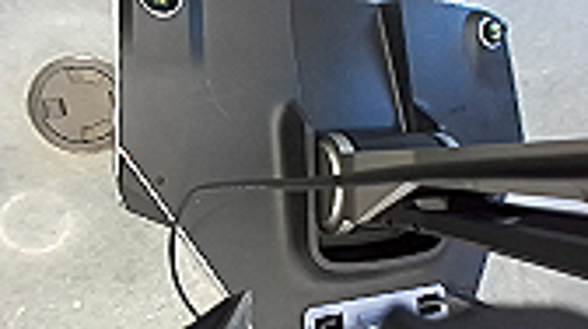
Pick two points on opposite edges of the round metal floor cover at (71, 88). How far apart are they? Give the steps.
Real size ≈ 18.3 cm
Edges: (71, 57), (71, 148)
Size in pixels = 148 - 57 = 91 px
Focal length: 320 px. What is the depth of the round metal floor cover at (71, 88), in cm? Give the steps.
Distance from the camera = focal length × real size / size in pixels = 320 × 18.3 / 91 = 64.4 cm
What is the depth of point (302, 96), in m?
0.471
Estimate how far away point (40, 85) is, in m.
0.626
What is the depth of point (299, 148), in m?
0.394
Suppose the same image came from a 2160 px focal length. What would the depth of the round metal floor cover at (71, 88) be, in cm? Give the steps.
Distance from the camera = focal length × real size / size in pixels = 2160 × 18.3 / 91 = 434.4 cm
